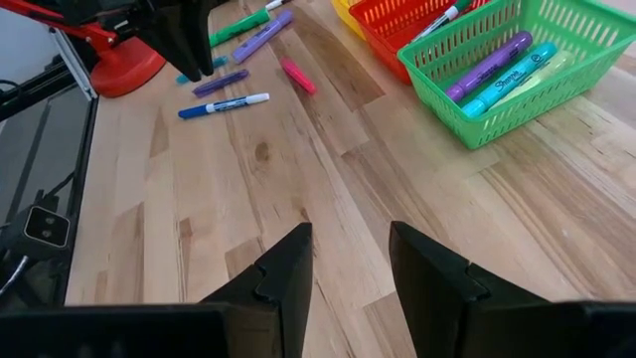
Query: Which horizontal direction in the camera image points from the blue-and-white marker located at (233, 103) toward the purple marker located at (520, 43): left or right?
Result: right
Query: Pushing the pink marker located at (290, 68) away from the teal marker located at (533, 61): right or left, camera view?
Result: left
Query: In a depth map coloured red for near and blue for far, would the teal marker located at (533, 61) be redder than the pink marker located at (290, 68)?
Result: yes
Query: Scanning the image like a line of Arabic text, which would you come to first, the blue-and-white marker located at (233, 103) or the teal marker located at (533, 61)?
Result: the teal marker
